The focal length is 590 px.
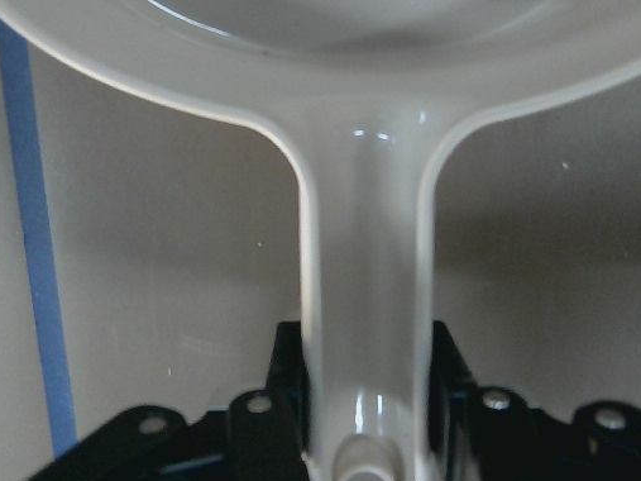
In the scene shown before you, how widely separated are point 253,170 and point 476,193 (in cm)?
7.3

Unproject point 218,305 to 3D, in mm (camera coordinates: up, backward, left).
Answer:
(-22, -205, 35)

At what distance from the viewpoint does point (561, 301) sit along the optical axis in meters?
0.202

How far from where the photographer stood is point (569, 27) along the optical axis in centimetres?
16.2

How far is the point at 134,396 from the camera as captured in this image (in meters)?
0.214

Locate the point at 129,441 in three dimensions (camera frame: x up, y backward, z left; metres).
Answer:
(-0.032, -0.097, 0.031)

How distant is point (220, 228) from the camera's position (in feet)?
0.649

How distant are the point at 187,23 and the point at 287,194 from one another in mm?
61

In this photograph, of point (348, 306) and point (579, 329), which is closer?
point (348, 306)

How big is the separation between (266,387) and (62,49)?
89 millimetres

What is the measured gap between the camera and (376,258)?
14.3 cm

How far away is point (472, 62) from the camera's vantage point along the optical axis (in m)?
0.165

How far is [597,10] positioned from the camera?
0.160m

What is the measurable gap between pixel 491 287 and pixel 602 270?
37 mm

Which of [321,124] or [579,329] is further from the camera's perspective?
[579,329]

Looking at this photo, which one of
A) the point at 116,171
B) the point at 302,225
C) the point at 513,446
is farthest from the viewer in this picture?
the point at 116,171

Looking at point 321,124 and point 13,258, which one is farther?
point 13,258

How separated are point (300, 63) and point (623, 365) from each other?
0.496 feet

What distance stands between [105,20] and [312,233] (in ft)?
0.283

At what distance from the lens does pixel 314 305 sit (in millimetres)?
136

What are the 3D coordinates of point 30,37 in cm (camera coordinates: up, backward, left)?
(4.6, -13.2, 6.5)

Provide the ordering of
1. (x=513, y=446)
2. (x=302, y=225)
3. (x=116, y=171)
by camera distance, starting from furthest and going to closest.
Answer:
(x=116, y=171)
(x=302, y=225)
(x=513, y=446)

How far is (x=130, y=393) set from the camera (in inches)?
8.43
